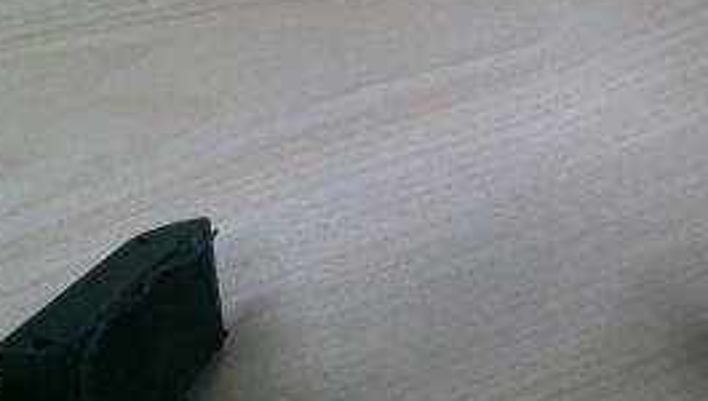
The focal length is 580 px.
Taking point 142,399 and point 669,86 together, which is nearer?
point 142,399

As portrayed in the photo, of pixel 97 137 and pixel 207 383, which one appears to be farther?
pixel 97 137

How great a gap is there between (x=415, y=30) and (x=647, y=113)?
0.055 meters

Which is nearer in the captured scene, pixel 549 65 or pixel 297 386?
pixel 297 386

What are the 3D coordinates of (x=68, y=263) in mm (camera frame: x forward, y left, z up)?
(115, 53, -12)

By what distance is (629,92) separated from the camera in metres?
0.119

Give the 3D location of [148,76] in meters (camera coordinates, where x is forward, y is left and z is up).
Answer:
(0.136, 0.045, 0.027)

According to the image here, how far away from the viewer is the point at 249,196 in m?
0.118

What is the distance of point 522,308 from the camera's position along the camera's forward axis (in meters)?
0.100

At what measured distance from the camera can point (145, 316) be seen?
73 mm

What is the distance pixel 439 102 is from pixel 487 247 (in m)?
0.035

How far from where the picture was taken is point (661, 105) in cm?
11.7

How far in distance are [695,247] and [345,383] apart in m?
0.069

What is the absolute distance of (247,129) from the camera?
0.412 feet

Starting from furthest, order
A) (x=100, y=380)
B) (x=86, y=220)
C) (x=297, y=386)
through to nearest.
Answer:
1. (x=86, y=220)
2. (x=297, y=386)
3. (x=100, y=380)

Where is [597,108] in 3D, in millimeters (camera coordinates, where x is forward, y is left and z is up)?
(118, -51, 20)

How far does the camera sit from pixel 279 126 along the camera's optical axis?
0.410ft

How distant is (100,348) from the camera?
0.065 meters

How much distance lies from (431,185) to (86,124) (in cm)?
7.5

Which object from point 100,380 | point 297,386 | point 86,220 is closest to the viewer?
point 100,380

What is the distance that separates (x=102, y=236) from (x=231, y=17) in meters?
0.059

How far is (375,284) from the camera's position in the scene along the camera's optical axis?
0.106m

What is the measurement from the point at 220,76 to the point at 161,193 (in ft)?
0.100
